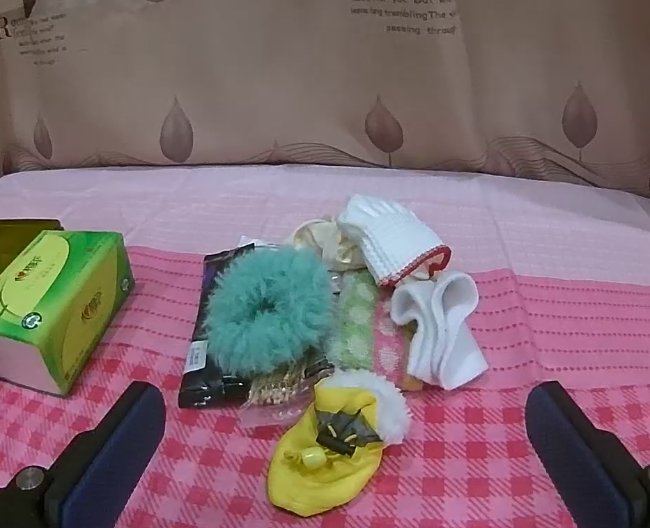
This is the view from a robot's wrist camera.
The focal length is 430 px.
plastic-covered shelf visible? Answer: No.
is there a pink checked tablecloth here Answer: Yes.
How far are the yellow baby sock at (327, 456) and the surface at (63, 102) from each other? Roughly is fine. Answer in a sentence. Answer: The real-world distance between the yellow baby sock at (327, 456) and the surface at (63, 102) is approximately 66 cm.
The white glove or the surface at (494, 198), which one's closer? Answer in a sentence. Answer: Checking the surface at (494, 198) against the white glove, the one with less depth is the white glove.
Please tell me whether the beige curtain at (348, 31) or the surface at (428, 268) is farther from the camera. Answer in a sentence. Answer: Seen from the camera, of the beige curtain at (348, 31) and the surface at (428, 268) the further one is the beige curtain at (348, 31).
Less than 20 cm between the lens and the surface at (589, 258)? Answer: No.
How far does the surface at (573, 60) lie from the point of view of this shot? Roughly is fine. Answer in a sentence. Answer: The z-distance from the camera to the surface at (573, 60) is 42 cm.
